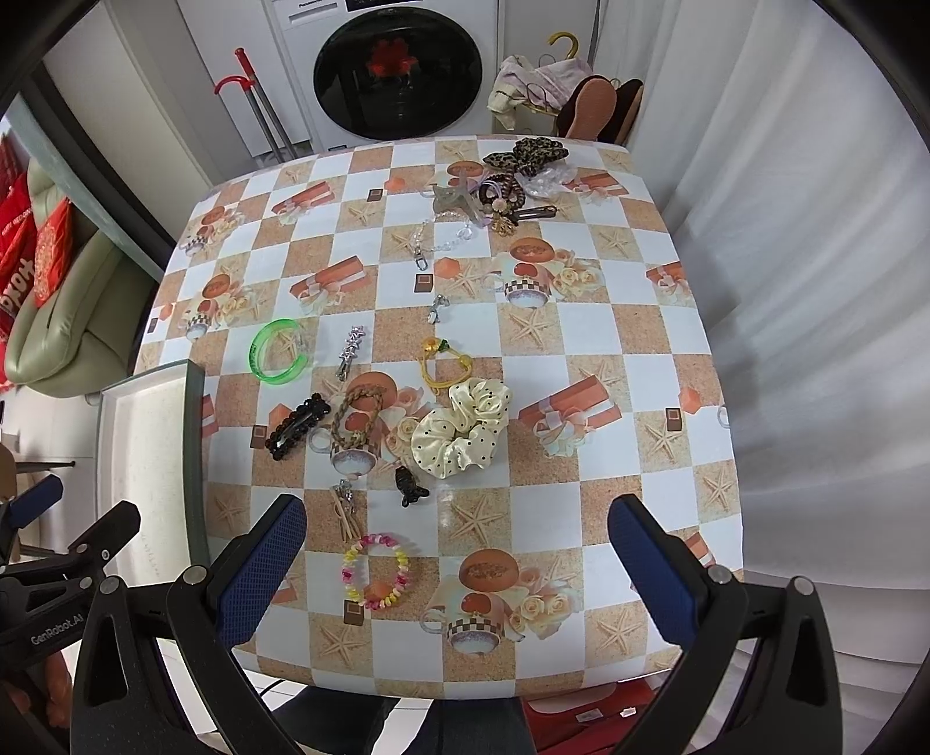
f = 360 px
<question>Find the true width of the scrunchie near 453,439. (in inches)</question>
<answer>2.5in</answer>
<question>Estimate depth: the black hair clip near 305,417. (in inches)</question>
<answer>13.3in</answer>
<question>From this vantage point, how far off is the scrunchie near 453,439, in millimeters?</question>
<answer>318mm</answer>
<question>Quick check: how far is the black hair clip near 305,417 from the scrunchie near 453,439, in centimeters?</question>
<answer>15.1cm</answer>
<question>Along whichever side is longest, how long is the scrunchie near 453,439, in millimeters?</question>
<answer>95mm</answer>
